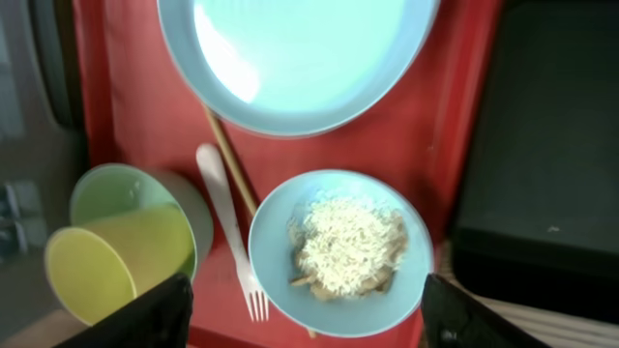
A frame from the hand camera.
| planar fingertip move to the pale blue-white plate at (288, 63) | 1.4 centimetres to the left and 5.0 centimetres up |
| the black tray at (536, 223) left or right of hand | right |
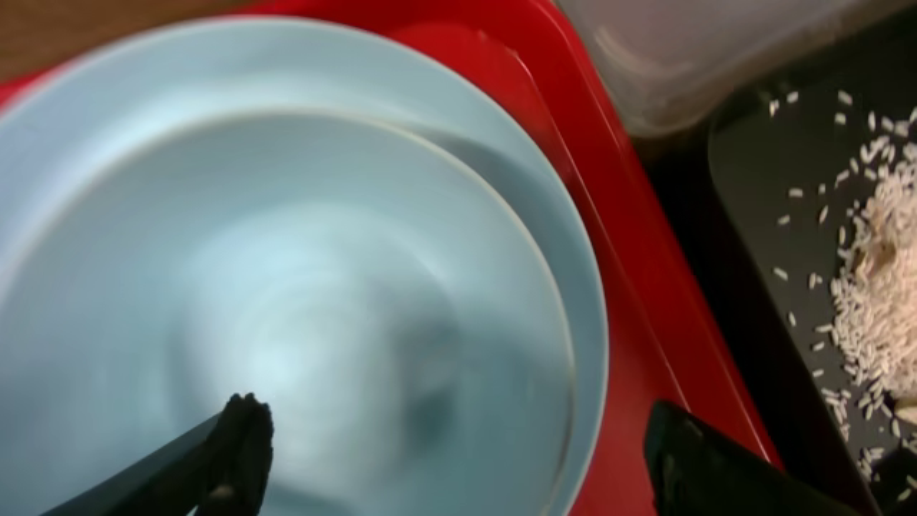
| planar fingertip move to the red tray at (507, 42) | 1.8 centimetres to the right and 6.9 centimetres up |
